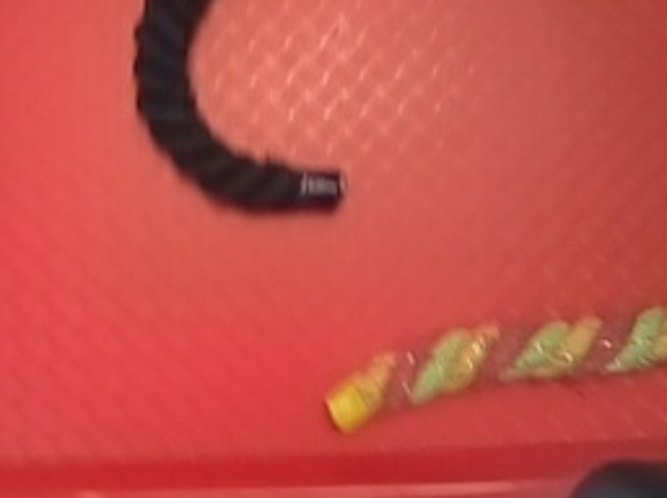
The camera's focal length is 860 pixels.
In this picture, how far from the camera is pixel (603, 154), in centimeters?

28.3 cm.

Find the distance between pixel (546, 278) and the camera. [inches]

11.1 in.

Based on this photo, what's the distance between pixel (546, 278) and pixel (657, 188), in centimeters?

4.6 cm.

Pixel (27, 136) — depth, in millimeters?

271 mm.

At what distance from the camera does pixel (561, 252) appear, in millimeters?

282 mm.

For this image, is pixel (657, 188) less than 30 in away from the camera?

Yes.

